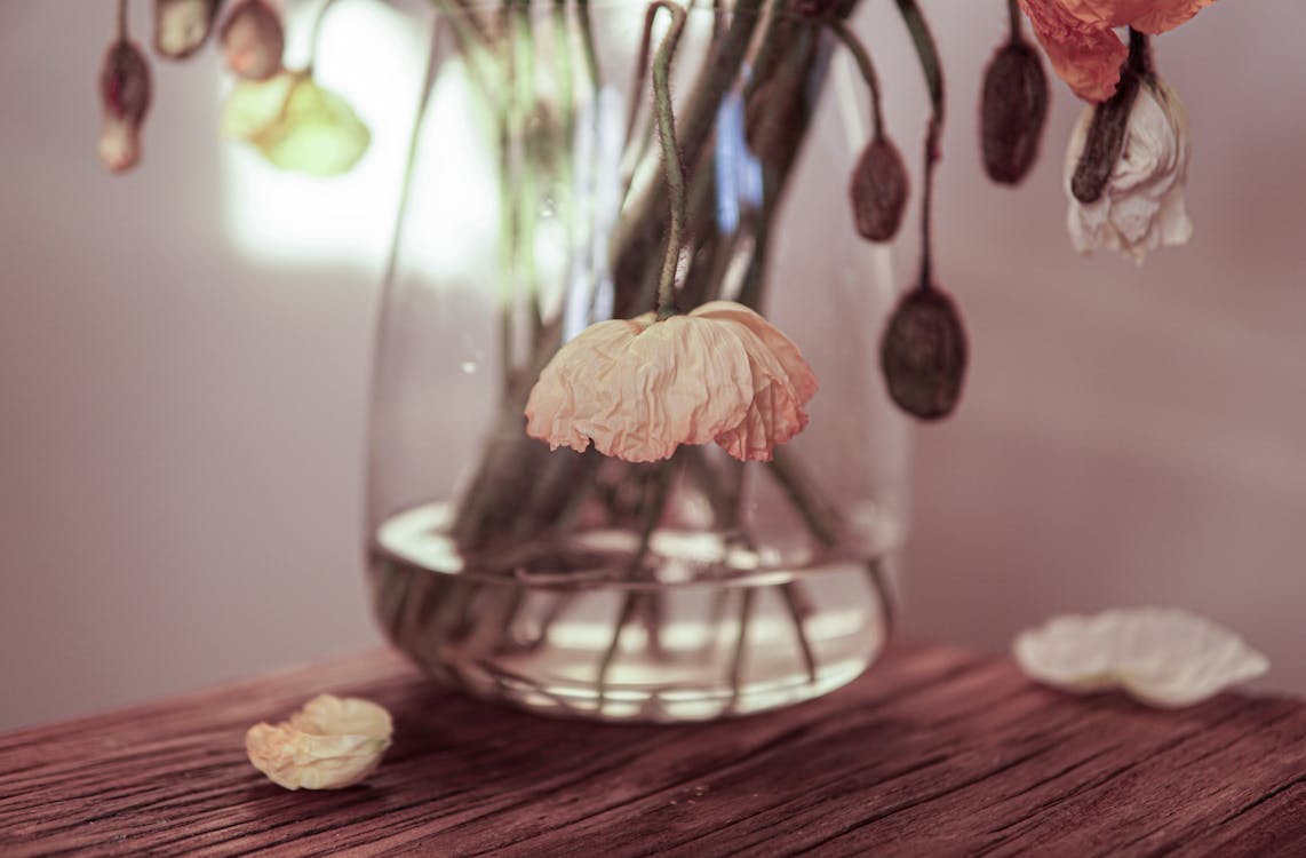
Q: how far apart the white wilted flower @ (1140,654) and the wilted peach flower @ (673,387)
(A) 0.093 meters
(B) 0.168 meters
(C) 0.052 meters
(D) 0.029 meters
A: B
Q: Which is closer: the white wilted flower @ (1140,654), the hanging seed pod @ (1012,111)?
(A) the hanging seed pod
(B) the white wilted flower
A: A
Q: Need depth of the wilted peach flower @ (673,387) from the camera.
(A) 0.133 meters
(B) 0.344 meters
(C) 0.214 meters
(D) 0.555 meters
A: B
